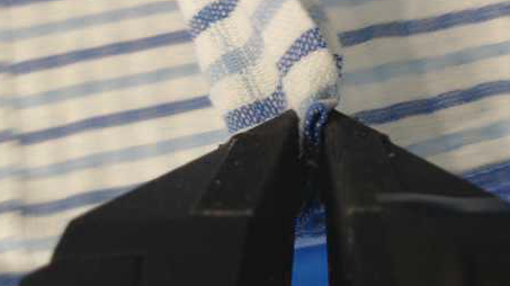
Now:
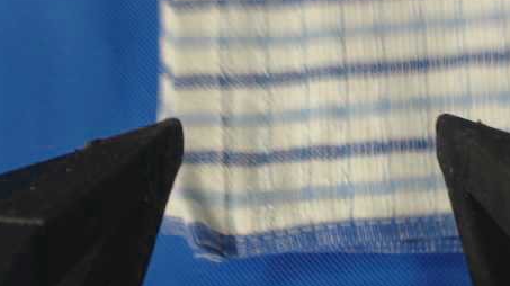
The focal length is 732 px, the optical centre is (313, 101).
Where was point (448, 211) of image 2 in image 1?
hidden
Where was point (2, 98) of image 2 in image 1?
out of view
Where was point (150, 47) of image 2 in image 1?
out of view
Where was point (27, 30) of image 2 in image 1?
out of view
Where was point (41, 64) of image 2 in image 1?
out of view
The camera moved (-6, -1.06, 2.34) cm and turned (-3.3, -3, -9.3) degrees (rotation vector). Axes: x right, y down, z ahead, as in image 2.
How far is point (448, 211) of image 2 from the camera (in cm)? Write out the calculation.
Same point in image 1: hidden, so can't triangulate
Depth by eye ~ 22.0 cm
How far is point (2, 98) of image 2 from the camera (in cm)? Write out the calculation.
Same point in image 1: out of view, so can't triangulate
Depth by eye ~ 25.6 cm
